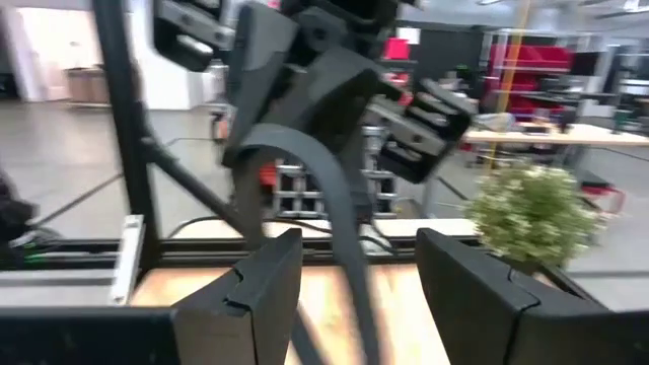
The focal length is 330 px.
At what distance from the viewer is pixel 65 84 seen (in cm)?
506.2

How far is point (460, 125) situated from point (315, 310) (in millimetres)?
410

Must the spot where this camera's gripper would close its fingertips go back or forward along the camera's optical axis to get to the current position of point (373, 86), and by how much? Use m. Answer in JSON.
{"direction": "forward", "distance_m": 0.044}

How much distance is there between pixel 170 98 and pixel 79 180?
2718 mm

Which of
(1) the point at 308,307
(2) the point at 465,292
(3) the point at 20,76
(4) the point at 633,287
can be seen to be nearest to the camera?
(2) the point at 465,292

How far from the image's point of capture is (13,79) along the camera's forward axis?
4.874 metres

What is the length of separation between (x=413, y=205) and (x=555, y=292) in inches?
111.28

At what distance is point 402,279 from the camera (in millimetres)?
582

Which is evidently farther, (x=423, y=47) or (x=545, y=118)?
(x=423, y=47)

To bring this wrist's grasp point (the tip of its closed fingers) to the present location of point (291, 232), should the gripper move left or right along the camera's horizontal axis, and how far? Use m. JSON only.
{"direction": "left", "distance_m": 0.021}

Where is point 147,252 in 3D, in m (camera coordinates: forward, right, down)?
(0.570, -0.313, 0.120)

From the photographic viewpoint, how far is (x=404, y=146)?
19.0cm

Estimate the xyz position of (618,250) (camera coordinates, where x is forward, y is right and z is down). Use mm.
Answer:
(2315, 2086, 473)

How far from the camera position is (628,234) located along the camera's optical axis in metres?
2.542

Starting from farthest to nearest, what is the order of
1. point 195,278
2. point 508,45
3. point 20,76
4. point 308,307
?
point 20,76 → point 508,45 → point 195,278 → point 308,307

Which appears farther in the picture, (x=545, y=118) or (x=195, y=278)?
(x=545, y=118)

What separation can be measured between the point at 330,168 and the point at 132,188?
0.529 meters

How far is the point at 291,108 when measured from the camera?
131 millimetres

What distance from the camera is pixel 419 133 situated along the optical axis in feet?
0.577

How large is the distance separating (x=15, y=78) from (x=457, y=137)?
22.118 ft

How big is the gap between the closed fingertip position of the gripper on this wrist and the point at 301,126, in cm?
5.0

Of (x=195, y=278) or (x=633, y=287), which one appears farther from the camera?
(x=633, y=287)

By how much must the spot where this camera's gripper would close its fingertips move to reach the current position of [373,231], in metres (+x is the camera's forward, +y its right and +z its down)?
(0.533, 0.083, 0.074)

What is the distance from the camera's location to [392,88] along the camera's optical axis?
0.583ft

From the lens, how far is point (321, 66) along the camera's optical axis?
14.5 cm

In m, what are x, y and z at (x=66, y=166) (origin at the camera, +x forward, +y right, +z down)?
(3.390, -2.716, -0.187)

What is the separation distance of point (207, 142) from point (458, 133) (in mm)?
4545
